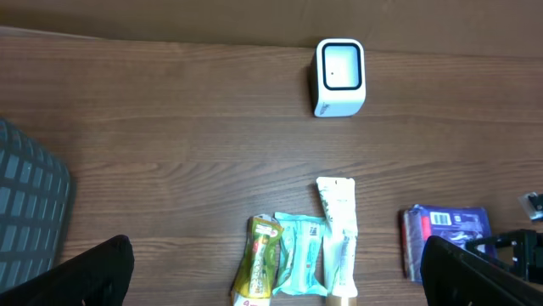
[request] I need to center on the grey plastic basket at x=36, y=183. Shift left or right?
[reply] Left.
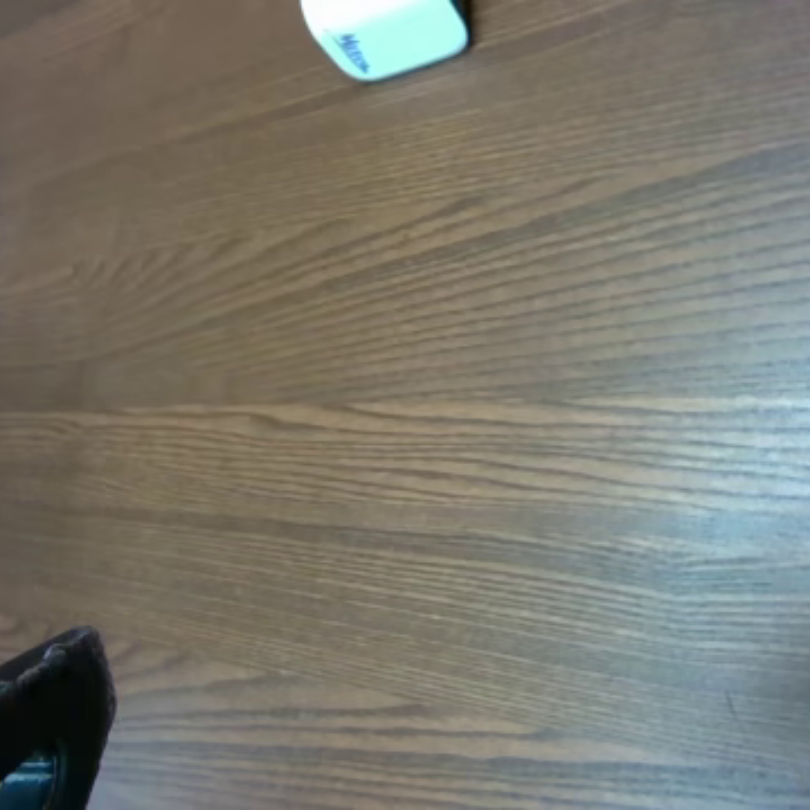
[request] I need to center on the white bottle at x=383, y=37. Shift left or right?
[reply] Left.
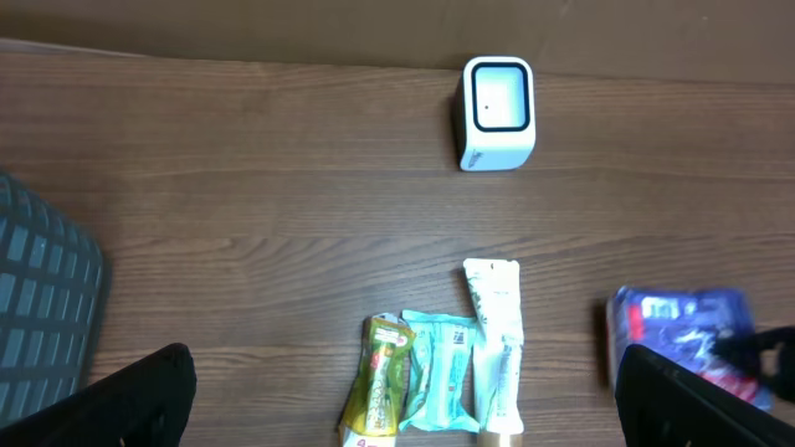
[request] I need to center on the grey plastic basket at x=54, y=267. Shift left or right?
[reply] Left.
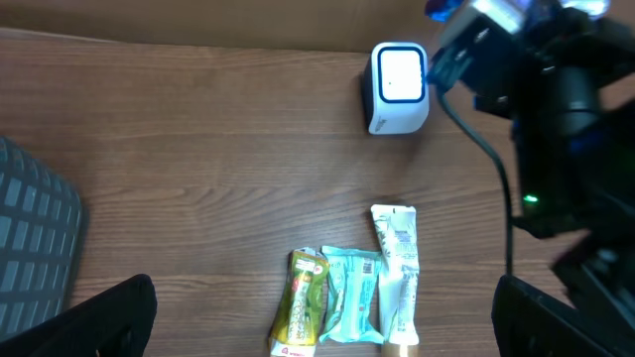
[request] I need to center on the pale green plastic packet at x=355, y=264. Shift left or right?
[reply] Right.
